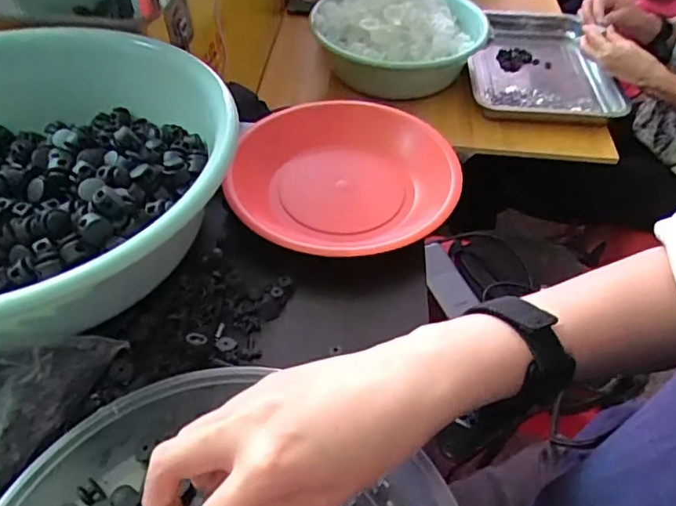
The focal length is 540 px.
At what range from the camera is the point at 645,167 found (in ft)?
3.389

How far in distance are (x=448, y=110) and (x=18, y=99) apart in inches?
26.89

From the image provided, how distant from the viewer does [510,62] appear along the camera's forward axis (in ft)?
3.573

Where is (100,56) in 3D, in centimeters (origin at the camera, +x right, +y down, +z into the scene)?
(-19.8, -16.5, 46.0)

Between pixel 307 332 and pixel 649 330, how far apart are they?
0.225 meters

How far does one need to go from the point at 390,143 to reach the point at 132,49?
0.769 feet

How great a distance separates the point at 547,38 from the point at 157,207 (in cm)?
105.6

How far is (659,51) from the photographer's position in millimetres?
1098

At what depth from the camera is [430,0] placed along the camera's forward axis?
1.013m

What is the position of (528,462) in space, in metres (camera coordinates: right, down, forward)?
(0.168, 0.185, 0.474)

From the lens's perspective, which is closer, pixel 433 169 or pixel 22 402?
pixel 22 402

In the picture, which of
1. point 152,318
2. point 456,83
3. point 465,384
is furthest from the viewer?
point 456,83

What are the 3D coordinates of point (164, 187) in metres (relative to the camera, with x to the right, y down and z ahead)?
(-0.118, -0.044, 0.372)

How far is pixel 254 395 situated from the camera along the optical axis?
26.4 centimetres

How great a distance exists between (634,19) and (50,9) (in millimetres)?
1032

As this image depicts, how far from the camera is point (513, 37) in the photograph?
1152mm

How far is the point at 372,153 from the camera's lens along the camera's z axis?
0.511m

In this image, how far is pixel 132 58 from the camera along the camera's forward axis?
0.453 m

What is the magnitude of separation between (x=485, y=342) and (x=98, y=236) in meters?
0.226

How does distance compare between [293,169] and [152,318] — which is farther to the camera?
[293,169]

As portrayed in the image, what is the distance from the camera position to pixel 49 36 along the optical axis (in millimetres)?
462

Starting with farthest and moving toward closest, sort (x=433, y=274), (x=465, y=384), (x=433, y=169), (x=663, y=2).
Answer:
(x=663, y=2) > (x=433, y=274) > (x=433, y=169) > (x=465, y=384)

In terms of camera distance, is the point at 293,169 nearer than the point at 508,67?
Yes
